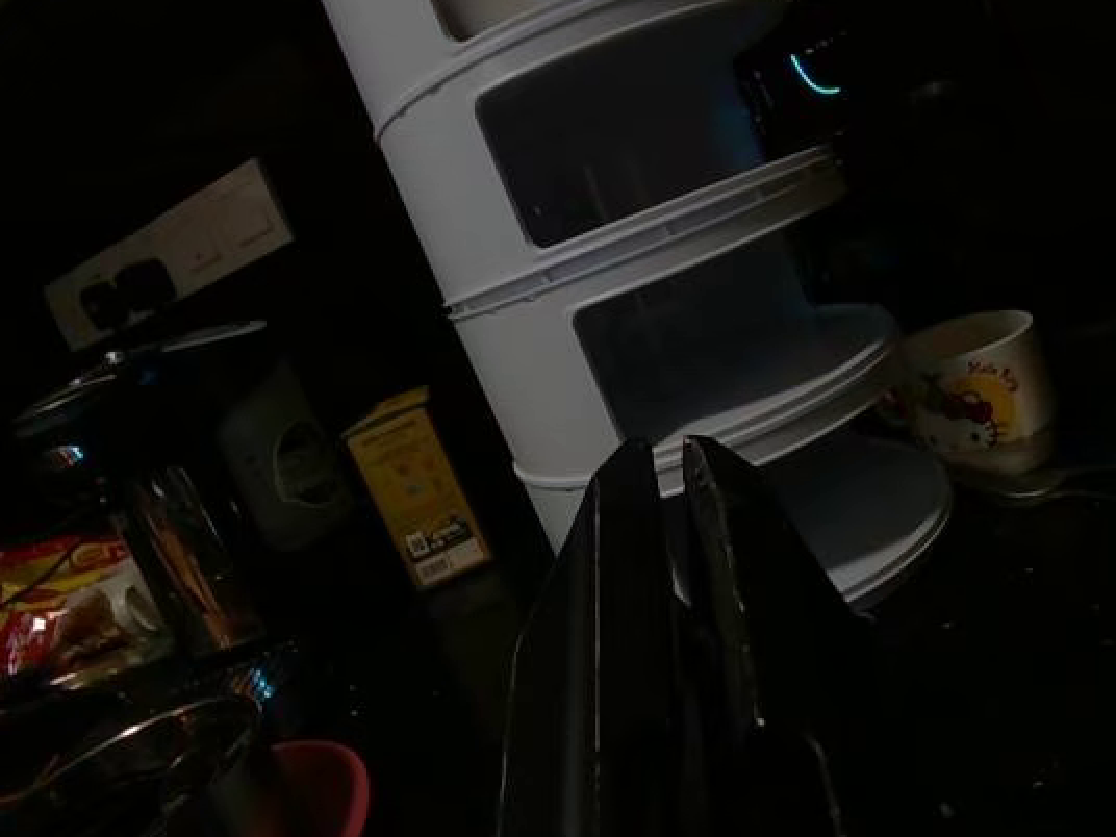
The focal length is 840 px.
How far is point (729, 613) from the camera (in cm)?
7.2
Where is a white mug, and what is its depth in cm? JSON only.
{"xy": [981, 392], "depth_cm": 47.9}
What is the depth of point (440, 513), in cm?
67.4
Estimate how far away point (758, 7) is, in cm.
42.6
